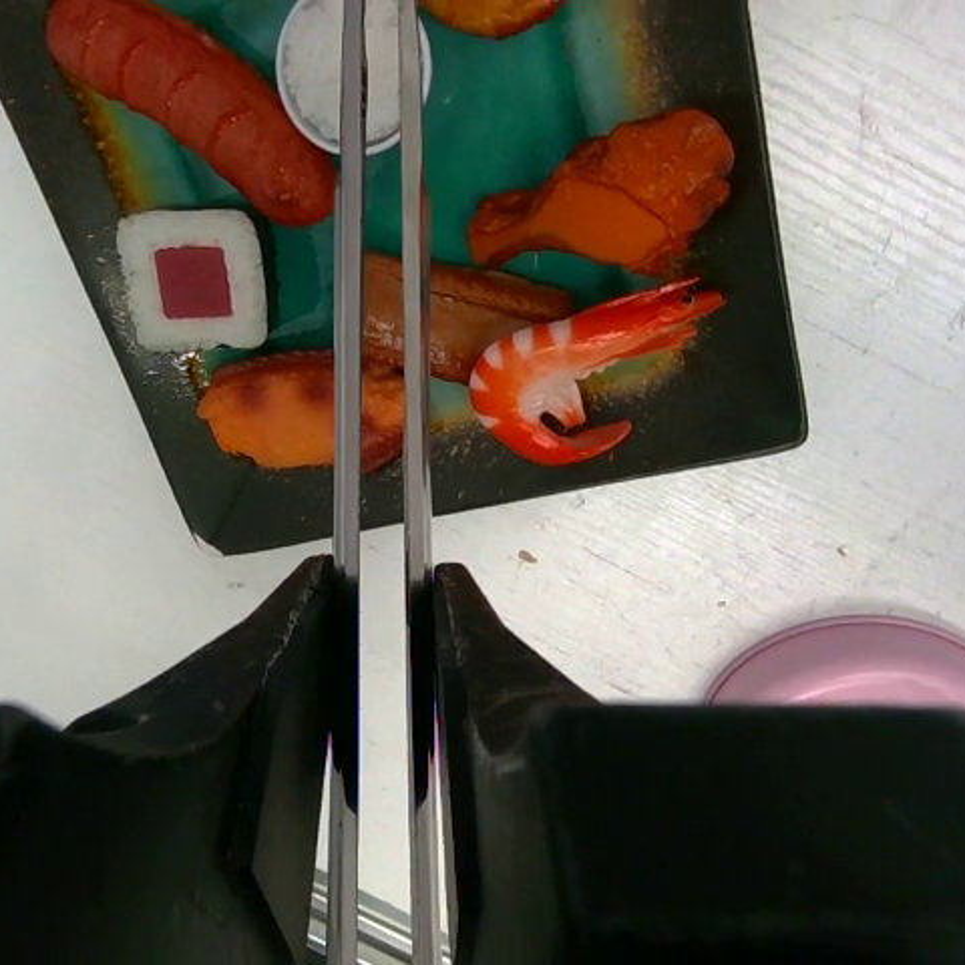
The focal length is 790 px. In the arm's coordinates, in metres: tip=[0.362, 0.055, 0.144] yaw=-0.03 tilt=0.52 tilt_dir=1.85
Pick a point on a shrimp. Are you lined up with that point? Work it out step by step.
Shrimp: at (525, 372)
Spot straight below the gripper: (465, 406)
Gap right in the image ≈ 0.019 m
Gap up in the image ≈ 0.018 m
Image right, in the arm's axes = (cos(yaw), sin(yaw)) = (cos(-0.03), sin(-0.03)) = (1.000, -0.030)
Image up, in the arm's axes = (-sin(yaw), cos(yaw)) = (0.030, 1.000)
Move = gap right · image right + gap up · image up = 0.019 · (1.000, -0.030) + 0.018 · (0.030, 1.000) = (0.020, 0.017) m
Goal = tip + move = (0.362, 0.055) + (0.020, 0.017) = (0.382, 0.072) m
Length of the move = √(0.020² + 0.017²) = 0.026 m
Lined up (within 0.02 m)? 0.026 ≥ 0.02, so no
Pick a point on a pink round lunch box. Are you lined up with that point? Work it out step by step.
Pink round lunch box: at (875, 662)
Spot straight below the gripper: (465, 406)
Gap right in the image ≈ 0.138 m
Gap up in the image ≈ -0.079 m
Image right, in the arm's axes = (cos(yaw), sin(yaw)) = (cos(-0.03), sin(-0.03)) = (1.000, -0.030)
Image up, in the arm's axes = (-sin(yaw), cos(yaw)) = (0.030, 1.000)
Move = gap right · image right + gap up · image up = 0.138 · (1.000, -0.030) + (-0.079) · (0.030, 1.000) = (0.136, -0.083) m
Goal = tip + move = (0.362, 0.055) + (0.136, -0.083) = (0.498, -0.028) m
Length of the move = √(0.136² + (-0.083)²) = 0.159 m
Lined up (within 0.02 m)? 0.159 ≥ 0.02, so no
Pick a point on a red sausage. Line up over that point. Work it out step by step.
Red sausage: at (133, 51)
Spot straight below the gripper: (465, 406)
Gap right in the image ≈ -0.088 m
Gap up in the image ≈ 0.102 m
Image right, in the arm's axes = (cos(yaw), sin(yaw)) = (cos(-0.03), sin(-0.03)) = (1.000, -0.030)
Image up, in the arm's axes = (-sin(yaw), cos(yaw)) = (0.030, 1.000)
Move = gap right · image right + gap up · image up = -0.088 · (1.000, -0.030) + 0.102 · (0.030, 1.000) = (-0.085, 0.105) m
Goal = tip + move = (0.362, 0.055) + (-0.085, 0.105) = (0.277, 0.160) m
Length of the move = √((-0.085)² + 0.105²) = 0.135 m
Lined up before the move (within 0.02 m)? 0.135 ≥ 0.02, so no
